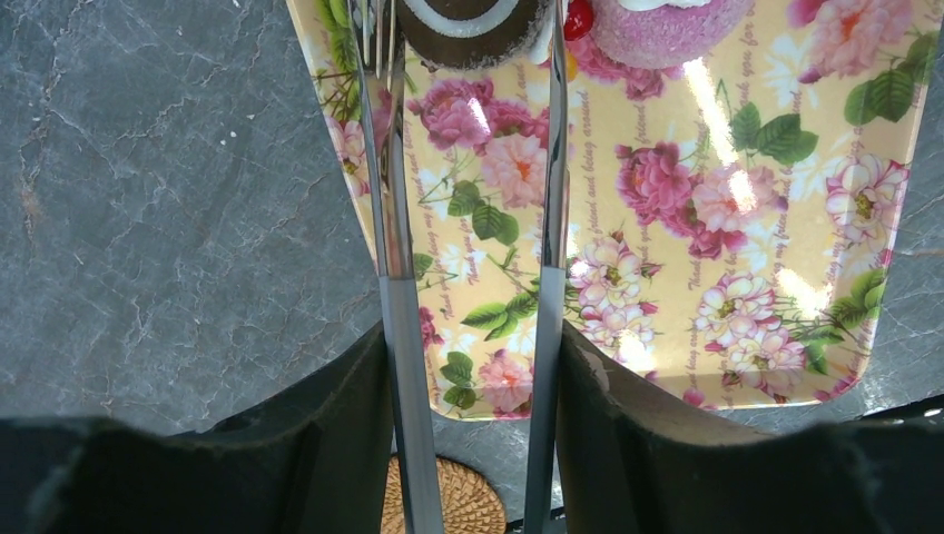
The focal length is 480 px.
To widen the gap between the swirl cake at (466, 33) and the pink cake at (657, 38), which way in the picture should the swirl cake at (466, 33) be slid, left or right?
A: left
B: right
A

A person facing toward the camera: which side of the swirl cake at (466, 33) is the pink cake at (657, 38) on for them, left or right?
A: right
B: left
B

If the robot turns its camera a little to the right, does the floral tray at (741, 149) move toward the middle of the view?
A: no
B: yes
B

